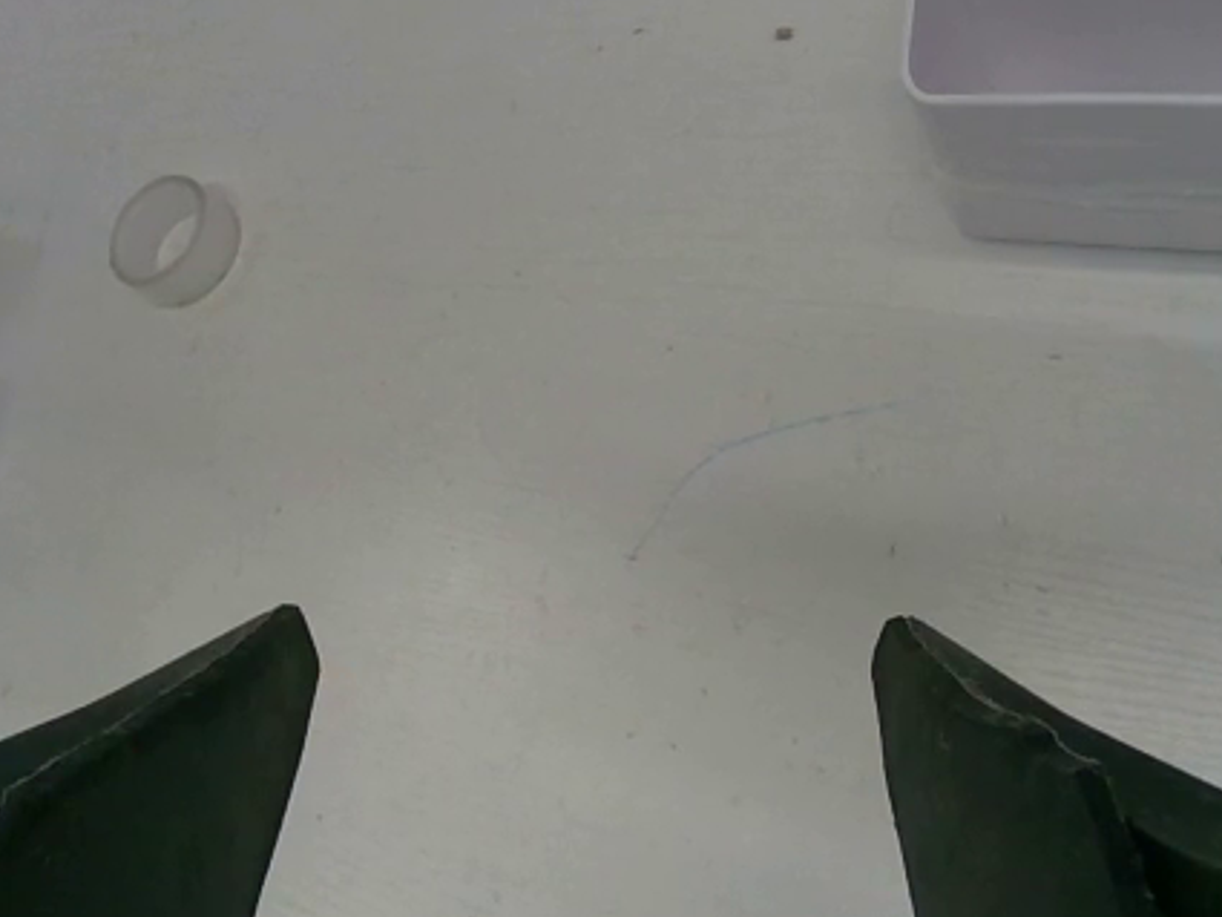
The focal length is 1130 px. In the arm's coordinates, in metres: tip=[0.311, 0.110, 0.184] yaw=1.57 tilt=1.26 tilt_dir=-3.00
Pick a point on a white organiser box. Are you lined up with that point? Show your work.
White organiser box: pixel (1142, 168)
Spot straight below the gripper: (875, 781)
Error right in the image ≈ 0.083 m
Error up in the image ≈ 0.135 m
Image right, in the arm's axes = (cos(yaw), sin(yaw)) = (cos(1.57), sin(1.57)) = (0.001, 1.000)
Image up, in the arm's axes = (-sin(yaw), cos(yaw)) = (-1.000, 0.001)
Move = error right · image right + error up · image up = 0.083 · (0.001, 1.000) + 0.135 · (-1.000, 0.001) = (-0.135, 0.083) m
Goal = tip + move = (0.311, 0.110) + (-0.135, 0.083) = (0.176, 0.193) m
Distance to move = √((-0.135)² + 0.083²) = 0.158 m
Lined up (within 0.02 m)? 0.158 ≥ 0.02, so no
